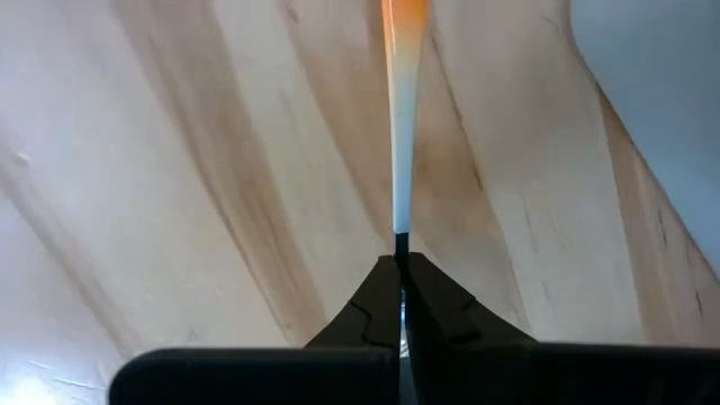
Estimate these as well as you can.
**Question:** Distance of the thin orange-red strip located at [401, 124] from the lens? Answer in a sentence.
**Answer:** From where the picture was taken, the thin orange-red strip located at [401, 124] is about 117 millimetres away.

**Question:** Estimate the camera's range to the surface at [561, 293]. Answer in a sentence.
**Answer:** The estimated depth of the surface at [561, 293] from the camera is 140 millimetres.

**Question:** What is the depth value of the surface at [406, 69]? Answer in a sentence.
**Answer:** The z-distance from the camera to the surface at [406, 69] is 112 millimetres.

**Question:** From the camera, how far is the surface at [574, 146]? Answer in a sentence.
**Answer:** The range from the camera to the surface at [574, 146] is 123 millimetres.

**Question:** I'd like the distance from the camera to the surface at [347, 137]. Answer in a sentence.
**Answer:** The surface at [347, 137] is at a depth of 116 millimetres.

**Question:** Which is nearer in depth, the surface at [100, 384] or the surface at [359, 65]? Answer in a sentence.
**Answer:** Between the surface at [100, 384] and the surface at [359, 65], the lens is nearest to the surface at [359, 65].

